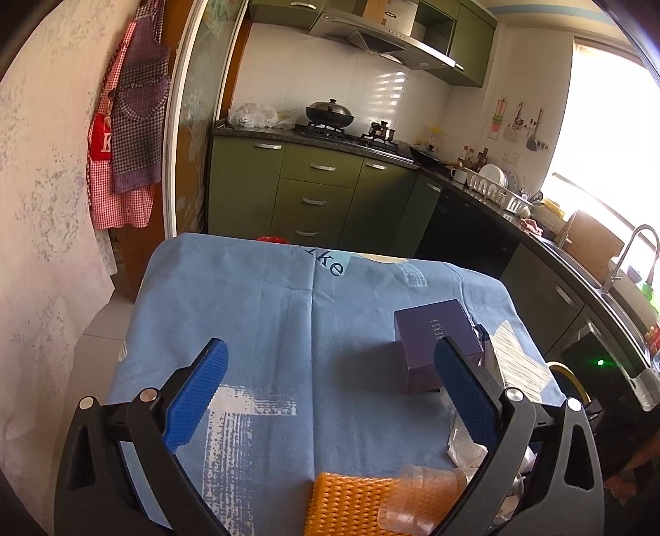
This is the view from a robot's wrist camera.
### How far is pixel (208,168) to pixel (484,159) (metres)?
1.822 m.

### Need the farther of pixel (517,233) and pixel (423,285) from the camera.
Pixel (517,233).

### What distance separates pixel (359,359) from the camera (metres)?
0.262 m.

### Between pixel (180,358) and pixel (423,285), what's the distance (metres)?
0.356 m.

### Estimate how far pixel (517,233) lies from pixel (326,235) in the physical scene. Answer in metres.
1.142 m.

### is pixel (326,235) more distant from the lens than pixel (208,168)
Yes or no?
Yes.

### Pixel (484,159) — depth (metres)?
1.429 m.

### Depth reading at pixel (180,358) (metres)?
0.205 m.

